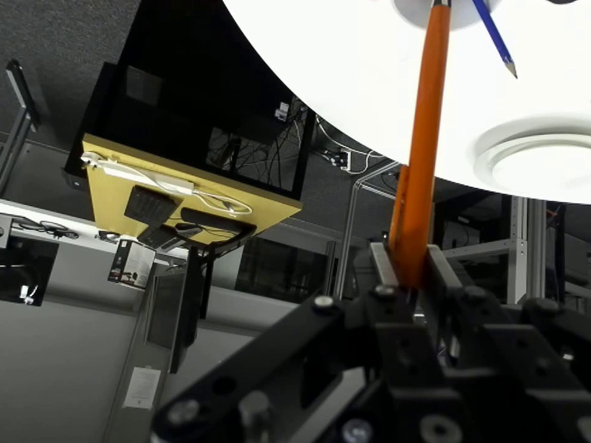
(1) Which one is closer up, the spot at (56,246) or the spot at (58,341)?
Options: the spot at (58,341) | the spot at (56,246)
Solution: the spot at (56,246)
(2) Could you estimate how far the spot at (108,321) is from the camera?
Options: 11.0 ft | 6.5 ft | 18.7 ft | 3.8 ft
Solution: 11.0 ft
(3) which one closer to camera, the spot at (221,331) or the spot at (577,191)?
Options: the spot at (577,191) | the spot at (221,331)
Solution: the spot at (577,191)
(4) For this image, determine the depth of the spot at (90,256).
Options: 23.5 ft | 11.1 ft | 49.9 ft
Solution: 11.1 ft
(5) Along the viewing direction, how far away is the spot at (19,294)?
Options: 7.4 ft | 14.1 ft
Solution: 7.4 ft
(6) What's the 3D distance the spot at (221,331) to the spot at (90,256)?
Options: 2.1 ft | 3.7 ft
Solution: 3.7 ft
